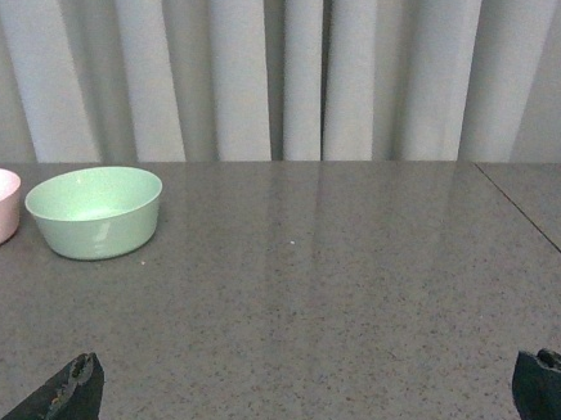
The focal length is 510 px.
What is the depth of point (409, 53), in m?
0.605
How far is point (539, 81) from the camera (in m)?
0.613
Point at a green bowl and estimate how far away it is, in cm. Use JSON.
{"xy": [102, 201], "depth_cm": 51.6}
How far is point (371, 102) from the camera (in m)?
0.623
